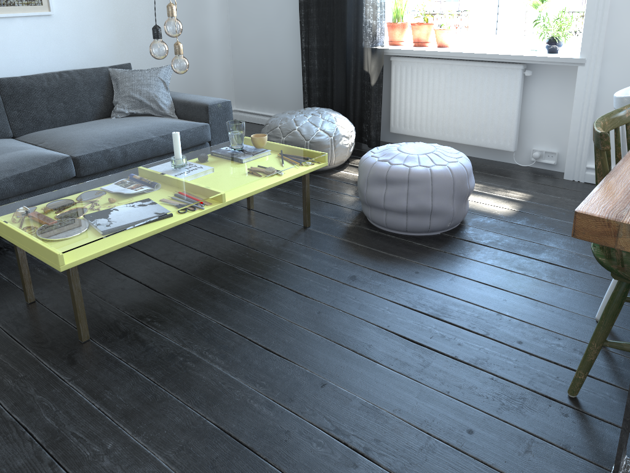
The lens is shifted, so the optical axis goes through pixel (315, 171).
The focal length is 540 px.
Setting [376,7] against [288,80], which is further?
[288,80]

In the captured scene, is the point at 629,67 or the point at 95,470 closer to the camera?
the point at 95,470

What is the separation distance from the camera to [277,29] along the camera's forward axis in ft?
15.6

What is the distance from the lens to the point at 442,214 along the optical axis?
266 cm

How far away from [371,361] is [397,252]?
823 mm

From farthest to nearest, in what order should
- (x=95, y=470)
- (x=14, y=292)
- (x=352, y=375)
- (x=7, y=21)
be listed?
(x=7, y=21) → (x=14, y=292) → (x=352, y=375) → (x=95, y=470)

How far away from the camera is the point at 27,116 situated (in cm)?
343

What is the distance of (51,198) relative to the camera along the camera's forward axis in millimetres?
11171

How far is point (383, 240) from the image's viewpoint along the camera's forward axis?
270cm

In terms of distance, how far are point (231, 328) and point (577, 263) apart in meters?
1.55

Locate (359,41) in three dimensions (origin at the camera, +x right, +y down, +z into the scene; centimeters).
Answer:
(34, -98, 410)

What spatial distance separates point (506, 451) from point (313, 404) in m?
0.55

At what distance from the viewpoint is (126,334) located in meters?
1.98

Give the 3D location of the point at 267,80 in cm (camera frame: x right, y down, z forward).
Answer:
(-44, -84, 499)

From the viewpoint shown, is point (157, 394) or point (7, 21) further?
point (7, 21)

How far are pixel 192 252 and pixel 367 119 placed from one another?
6.79 ft

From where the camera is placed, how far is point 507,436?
1493 mm

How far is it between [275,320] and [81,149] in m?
1.66

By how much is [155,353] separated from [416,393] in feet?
2.90

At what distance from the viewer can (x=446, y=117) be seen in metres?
3.96

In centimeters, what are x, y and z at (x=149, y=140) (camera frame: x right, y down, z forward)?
(-100, -19, 329)

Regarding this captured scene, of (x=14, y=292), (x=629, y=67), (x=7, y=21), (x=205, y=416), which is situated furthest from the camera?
(x=7, y=21)

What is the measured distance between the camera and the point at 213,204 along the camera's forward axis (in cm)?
223
